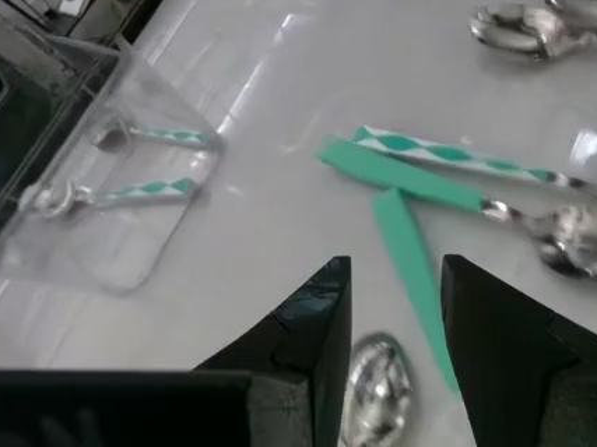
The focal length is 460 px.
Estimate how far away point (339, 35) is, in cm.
35.6
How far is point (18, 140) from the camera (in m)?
0.463
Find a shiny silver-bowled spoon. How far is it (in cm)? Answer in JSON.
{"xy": [379, 382], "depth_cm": 21.8}
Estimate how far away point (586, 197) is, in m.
0.218
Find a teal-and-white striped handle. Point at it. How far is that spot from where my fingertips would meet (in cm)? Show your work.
Where the fingertips would meet: pixel (389, 278), depth ≈ 11.0 cm
Teal-and-white striped handle: pixel (407, 147), depth ≈ 26.8 cm
Ahead = object depth - fingertip depth = 26.8 - 11.0 = 15.8 cm
Right of the fingertips ≈ 2.5 cm
Down from the fingertips ≈ -4.9 cm
Distance = √(ahead² + right² + down²) = √(15.8² + 2.5² + (-4.9)²) = 16.7 cm
